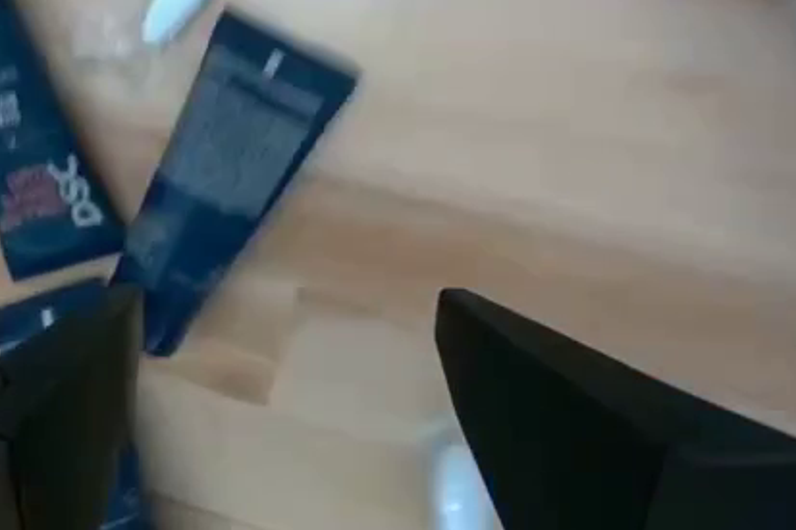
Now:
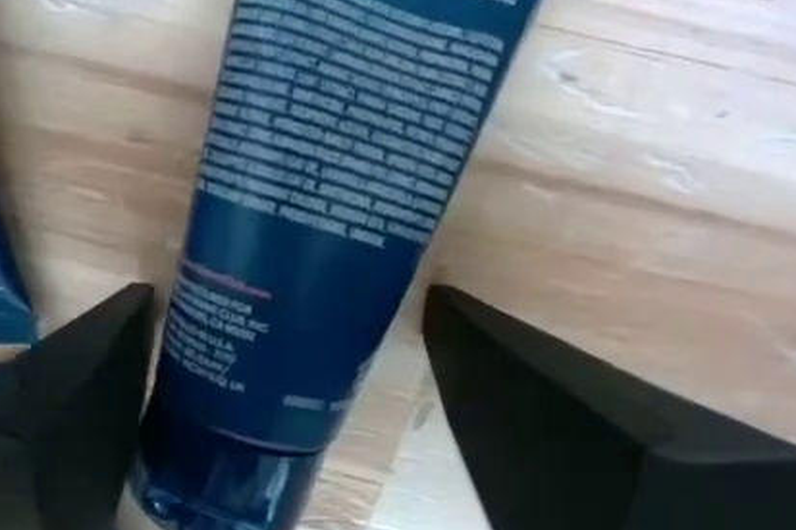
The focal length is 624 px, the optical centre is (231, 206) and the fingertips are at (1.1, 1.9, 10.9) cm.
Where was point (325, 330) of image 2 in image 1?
[209, 247]
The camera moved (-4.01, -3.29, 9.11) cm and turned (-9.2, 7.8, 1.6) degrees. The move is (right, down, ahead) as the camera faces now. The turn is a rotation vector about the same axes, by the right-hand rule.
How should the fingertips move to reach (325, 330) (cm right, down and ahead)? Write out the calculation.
Match in image 1: (209, 247)
Lens distortion: small
With the camera's turn undone = (209, 247) rotated by (9.2, -7.8, -1.6) degrees = (122, 148)
Parallax in x = 122 - 325 = -203 px
Pixels from centre = 122 - 231 = -109 px
Depth = (focal length · move right - pixels from centre · move ahead) / parallax = (624 · (-4.01) - (-109) · 9.11) / (-203) = (-2502.24 - (-992.99)) / (-203) = -1509.25 / (-203) = 7.4 cm
Right of the camera = (x - centre x) · depth / focal length = (325 - 231) · 7.4 / 624 = 1.1 cm
Down from the camera = (y - centre y) · depth / focal length = (330 - 206) · 7.4 / 624 = 1.5 cm
Offset = (right, down, depth) - fingertips = (1.1, 1.5, 7.4) - (1.1, 1.9, 10.9) = (0.0, -0.4, -3.5) cm
Between the fingers? maybe
